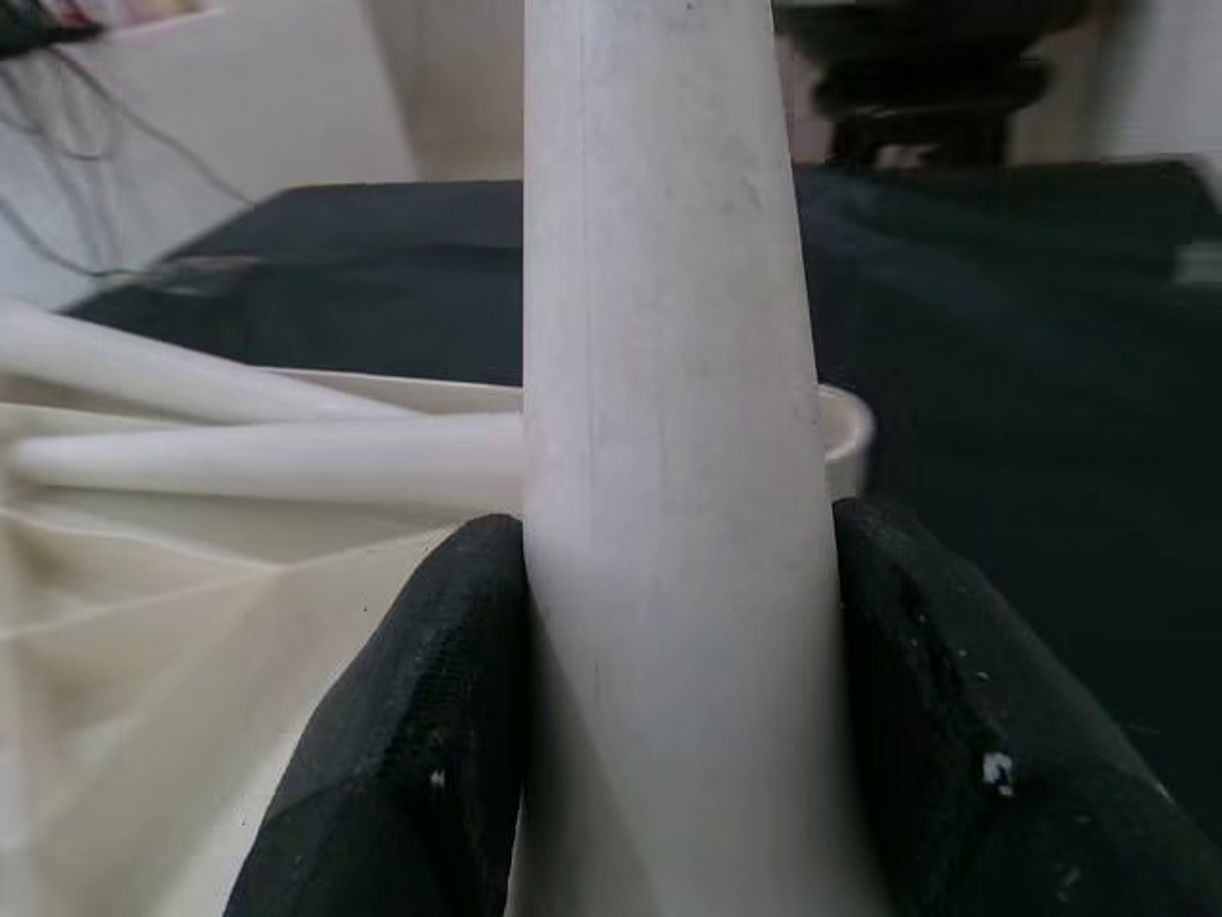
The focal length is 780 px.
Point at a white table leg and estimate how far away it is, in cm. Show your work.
Location: (669, 381)
Edges: (527, 458), (821, 458)
Apparent size = 821 - 527 = 294 px
Real size ~ 3.2 cm
Depth = focal length * real size / apparent size = 780 * 3.2 / 294 = 8.5 cm
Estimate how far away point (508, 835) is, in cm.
7.3
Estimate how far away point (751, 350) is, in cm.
8.0
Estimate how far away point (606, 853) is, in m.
0.073
